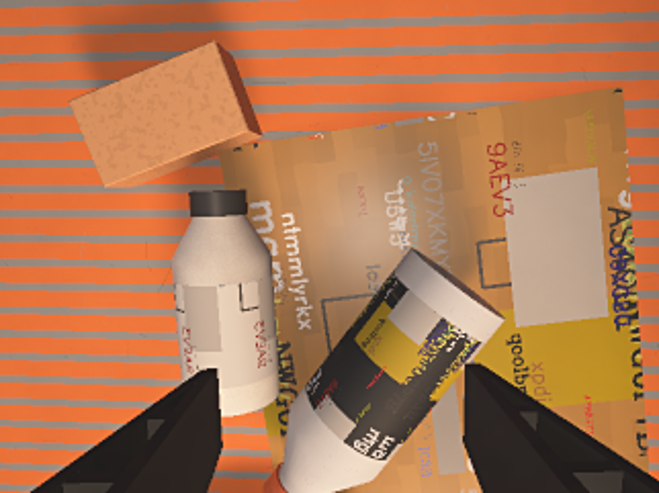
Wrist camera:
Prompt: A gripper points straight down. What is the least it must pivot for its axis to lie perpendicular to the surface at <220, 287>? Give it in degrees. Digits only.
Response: 13

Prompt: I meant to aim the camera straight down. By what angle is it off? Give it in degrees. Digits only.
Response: 9

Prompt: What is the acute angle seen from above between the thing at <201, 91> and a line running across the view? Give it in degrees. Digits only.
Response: 20

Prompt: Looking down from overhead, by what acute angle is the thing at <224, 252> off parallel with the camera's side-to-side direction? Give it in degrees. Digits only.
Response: 88

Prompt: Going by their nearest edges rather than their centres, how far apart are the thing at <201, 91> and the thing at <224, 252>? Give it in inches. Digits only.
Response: 0.7

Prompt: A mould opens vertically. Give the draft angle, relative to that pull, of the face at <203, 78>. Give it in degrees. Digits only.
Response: 90

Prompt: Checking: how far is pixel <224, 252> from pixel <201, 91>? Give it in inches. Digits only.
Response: 3.3

